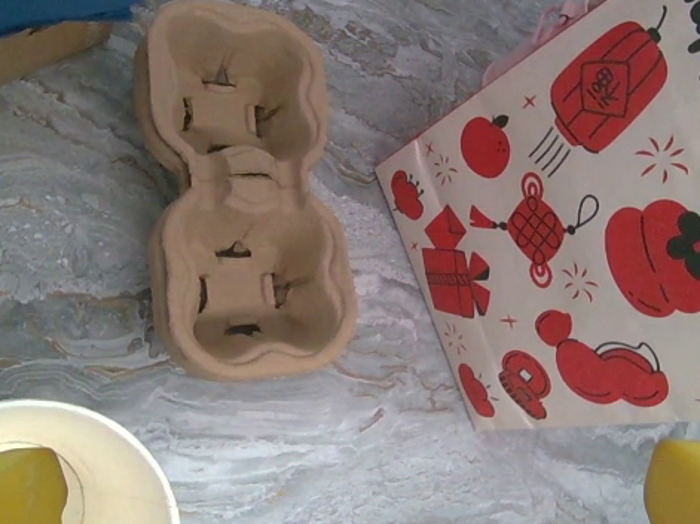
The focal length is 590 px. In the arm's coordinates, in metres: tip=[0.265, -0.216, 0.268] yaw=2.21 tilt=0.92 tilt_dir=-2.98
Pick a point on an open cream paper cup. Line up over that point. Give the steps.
Open cream paper cup: pixel (106, 489)
Where the gripper would land: (176, 470)
Gap right in the image ≈ -0.009 m
Gap up in the image ≈ -0.007 m
Image right, in the arm's axes = (cos(yaw), sin(yaw)) = (cos(2.21), sin(2.21)) = (-0.597, 0.803)
Image up, in the arm's axes = (-sin(yaw), cos(yaw)) = (-0.803, -0.597)
Move = gap right · image right + gap up · image up = -0.009 · (-0.597, 0.803) + (-0.007) · (-0.803, -0.597) = (0.011, -0.003) m
Target = tip + move = (0.265, -0.216) + (0.011, -0.003) = (0.276, -0.219) m
Length of the move = √(0.011² + (-0.003)²) = 0.011 m
Lined up before the move (within 0.02 m)? 0.011 < 0.02, so yes
